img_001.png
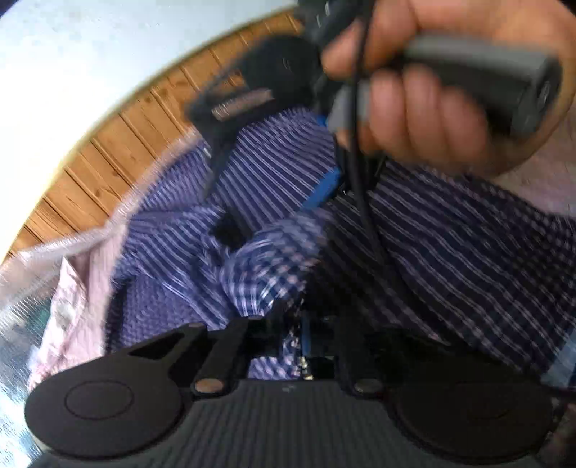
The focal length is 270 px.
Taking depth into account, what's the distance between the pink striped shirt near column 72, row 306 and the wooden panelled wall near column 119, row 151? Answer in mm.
around 349 mm
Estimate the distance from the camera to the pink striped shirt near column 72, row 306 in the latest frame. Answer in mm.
around 410 mm
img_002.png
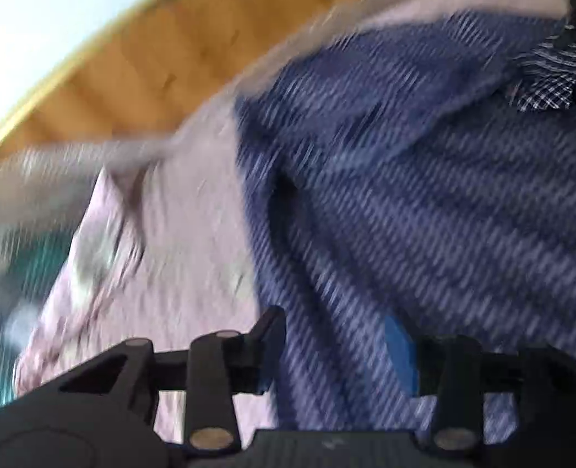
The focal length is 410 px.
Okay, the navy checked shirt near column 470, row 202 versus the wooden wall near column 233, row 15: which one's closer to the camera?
the navy checked shirt
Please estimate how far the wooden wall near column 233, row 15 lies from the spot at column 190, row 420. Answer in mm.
around 575 mm
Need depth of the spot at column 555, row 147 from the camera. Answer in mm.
around 295 mm
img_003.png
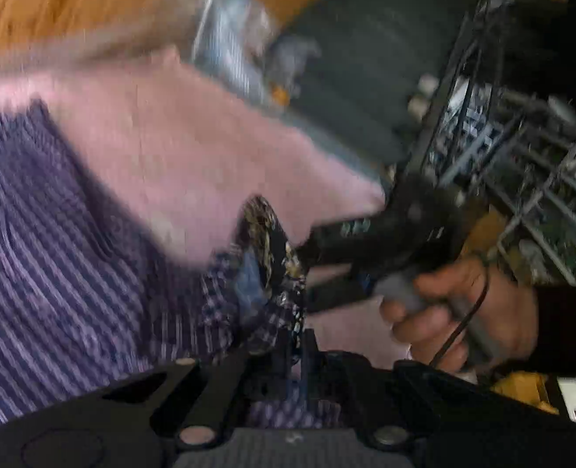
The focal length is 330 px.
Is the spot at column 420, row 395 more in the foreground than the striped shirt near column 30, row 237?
yes
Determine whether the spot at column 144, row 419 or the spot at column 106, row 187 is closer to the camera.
the spot at column 144, row 419
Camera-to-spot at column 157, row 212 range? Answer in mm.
around 326 mm
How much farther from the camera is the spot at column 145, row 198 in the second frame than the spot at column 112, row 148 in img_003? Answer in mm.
189 mm
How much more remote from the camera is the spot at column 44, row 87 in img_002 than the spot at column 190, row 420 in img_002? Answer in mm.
around 432 mm
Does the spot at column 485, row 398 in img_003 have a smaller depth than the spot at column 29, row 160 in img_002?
yes
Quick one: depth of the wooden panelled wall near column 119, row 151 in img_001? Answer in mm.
around 485 mm
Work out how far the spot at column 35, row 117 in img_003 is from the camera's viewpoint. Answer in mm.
around 319 mm
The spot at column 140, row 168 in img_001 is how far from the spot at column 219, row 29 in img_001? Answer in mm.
around 377 mm
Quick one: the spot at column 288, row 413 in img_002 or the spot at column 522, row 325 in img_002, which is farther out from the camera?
the spot at column 288, row 413 in img_002
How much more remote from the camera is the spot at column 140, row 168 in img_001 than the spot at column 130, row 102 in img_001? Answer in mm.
around 82 mm
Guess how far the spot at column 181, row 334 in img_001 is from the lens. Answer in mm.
around 87 mm
